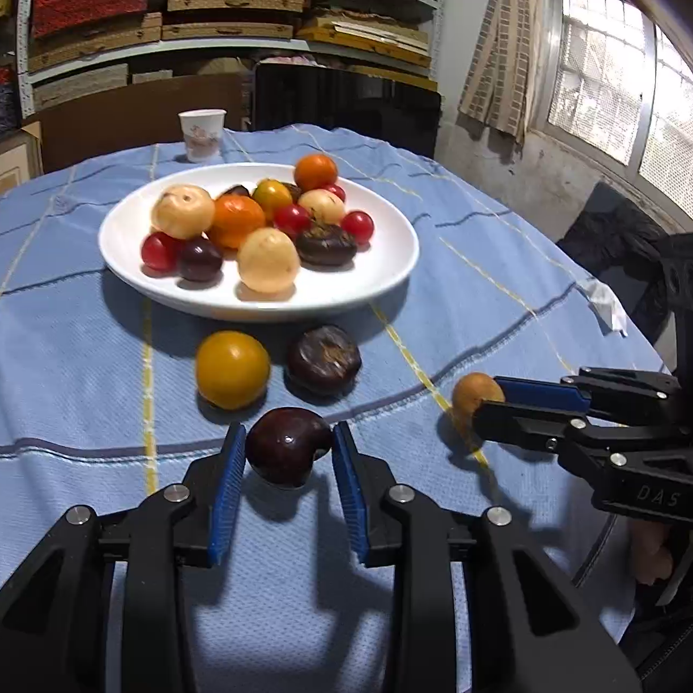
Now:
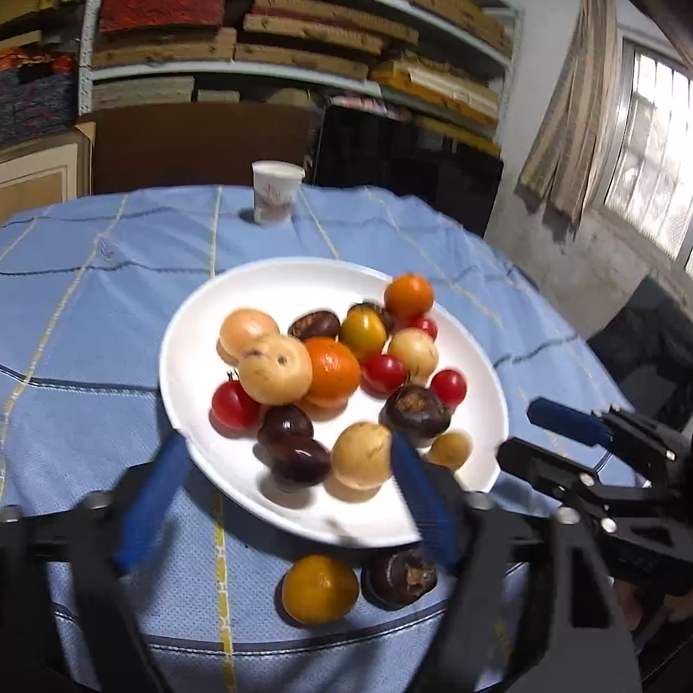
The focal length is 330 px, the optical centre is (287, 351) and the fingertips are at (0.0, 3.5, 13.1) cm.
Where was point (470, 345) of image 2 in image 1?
[382, 203]
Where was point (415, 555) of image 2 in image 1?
[330, 336]
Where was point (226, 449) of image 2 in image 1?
[153, 282]
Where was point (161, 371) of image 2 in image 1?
[101, 244]
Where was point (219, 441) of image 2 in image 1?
[149, 278]
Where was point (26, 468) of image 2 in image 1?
out of view
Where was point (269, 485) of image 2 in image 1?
[185, 284]
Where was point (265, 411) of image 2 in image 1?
[183, 246]
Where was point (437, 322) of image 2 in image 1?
[345, 188]
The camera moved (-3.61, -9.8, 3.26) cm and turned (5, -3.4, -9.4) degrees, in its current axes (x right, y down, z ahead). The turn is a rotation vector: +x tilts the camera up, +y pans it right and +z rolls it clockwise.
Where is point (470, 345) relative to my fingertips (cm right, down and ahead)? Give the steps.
In image 1: (382, 203)
Lens distortion: too large to triangulate
Depth by eye ~ 26.3 cm
Right of the camera ~ 16.4 cm
Down from the camera ~ -0.5 cm
Offset = (right, down, depth) - fingertips = (16.4, -0.5, 26.3) - (0.0, 3.5, 13.1) = (16.4, -4.0, 13.2) cm
If I closed now, would that point be between the fingertips? no
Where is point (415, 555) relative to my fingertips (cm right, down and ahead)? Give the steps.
In image 1: (330, 336)
Lens distortion: too large to triangulate
Depth by eye ~ 14.2 cm
Right of the camera ~ 6.9 cm
Down from the camera ~ 10.9 cm
Offset = (right, down, depth) - fingertips = (6.9, 10.9, 14.2) - (0.0, 3.5, 13.1) = (6.9, 7.4, 1.1) cm
If I closed now, would that point be between the fingertips? no
